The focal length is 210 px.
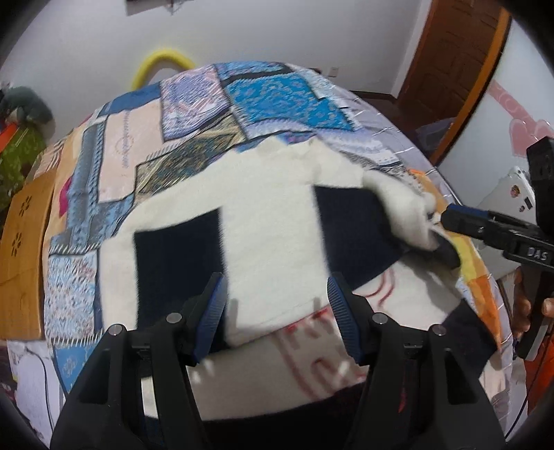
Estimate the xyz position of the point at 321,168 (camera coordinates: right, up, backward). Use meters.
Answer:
(0.055, 0.070, -0.259)

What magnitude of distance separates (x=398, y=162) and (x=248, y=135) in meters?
0.326

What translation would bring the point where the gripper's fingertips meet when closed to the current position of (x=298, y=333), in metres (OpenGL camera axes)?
(0.017, -0.053, -0.022)

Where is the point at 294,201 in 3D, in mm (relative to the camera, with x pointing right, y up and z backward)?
(17, 23, -218)

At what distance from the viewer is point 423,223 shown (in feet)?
0.576

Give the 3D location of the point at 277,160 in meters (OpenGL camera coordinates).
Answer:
(0.000, 0.077, -0.252)

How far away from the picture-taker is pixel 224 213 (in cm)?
20.9

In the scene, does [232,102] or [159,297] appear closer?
[159,297]

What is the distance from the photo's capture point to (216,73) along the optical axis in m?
0.486

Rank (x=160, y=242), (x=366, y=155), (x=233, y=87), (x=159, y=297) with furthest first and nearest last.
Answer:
(x=233, y=87) > (x=366, y=155) > (x=160, y=242) > (x=159, y=297)

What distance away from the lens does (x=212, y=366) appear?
0.135 metres

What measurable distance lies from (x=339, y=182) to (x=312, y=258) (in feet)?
0.389

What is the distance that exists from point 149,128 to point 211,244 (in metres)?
0.405

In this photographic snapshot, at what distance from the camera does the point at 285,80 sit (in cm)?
49.9

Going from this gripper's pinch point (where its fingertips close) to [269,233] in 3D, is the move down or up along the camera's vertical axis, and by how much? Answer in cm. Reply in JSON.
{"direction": "up", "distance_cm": 2.6}

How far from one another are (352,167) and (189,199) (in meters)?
0.223

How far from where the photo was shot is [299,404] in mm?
105

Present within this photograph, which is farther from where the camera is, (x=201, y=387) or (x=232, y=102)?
(x=232, y=102)

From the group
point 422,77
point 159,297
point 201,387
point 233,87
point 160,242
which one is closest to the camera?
point 201,387

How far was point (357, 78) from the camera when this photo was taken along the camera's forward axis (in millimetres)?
1532

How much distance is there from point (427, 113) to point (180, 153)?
7.138ft

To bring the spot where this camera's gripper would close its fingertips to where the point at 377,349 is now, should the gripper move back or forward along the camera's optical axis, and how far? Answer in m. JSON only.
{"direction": "back", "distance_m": 0.070}

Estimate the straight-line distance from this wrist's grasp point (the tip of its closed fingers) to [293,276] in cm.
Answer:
5.5

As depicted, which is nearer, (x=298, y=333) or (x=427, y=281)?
(x=298, y=333)

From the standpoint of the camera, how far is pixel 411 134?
1.487 metres

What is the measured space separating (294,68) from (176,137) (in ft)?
1.475

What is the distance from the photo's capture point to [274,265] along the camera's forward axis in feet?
0.612
